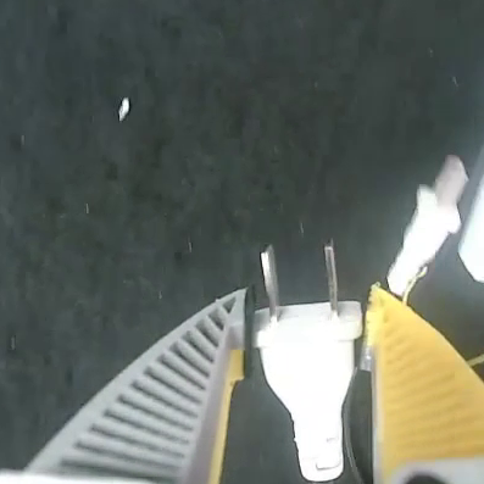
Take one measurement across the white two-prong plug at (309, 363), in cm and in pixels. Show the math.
True size ≈ 2.1 cm
Opposite edges: (262, 363), (354, 363)
Apparent size = 354 − 262 = 92 px
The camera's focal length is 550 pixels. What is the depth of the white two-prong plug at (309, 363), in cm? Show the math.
Depth = focal length × true size ÷ apparent size = 550 × 2.1 ÷ 92 = 12.6 cm
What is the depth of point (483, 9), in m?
0.183
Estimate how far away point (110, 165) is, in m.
0.198
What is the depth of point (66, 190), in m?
0.201
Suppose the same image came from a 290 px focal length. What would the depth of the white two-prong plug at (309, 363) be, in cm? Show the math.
Depth = focal length × true size ÷ apparent size = 290 × 2.1 ÷ 92 = 6.6 cm
